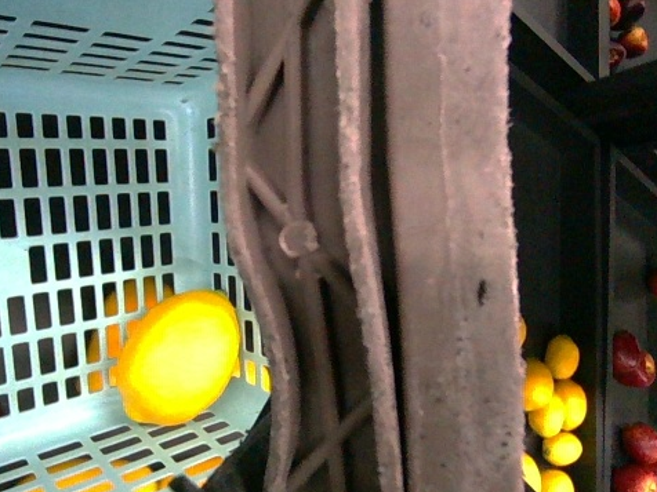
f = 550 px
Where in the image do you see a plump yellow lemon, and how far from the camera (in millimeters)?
column 181, row 357, 314 mm
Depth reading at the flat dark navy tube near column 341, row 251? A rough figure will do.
can't see any flat dark navy tube
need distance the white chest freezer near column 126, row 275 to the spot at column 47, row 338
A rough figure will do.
not in the image
